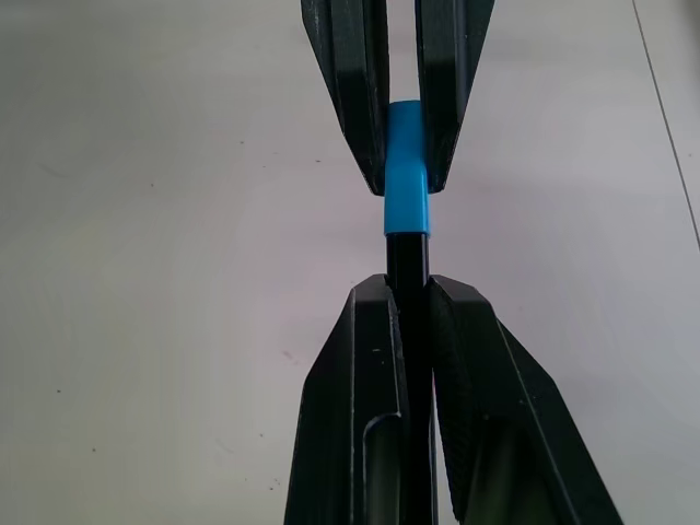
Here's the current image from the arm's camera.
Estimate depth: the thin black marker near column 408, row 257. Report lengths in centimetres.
9.1 centimetres
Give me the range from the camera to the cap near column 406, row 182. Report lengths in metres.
0.093 metres
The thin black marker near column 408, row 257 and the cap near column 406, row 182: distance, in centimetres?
1.6 centimetres
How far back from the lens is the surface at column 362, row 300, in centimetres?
8.4 centimetres
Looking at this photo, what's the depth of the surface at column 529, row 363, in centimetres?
6.6 centimetres
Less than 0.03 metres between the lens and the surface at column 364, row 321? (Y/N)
N
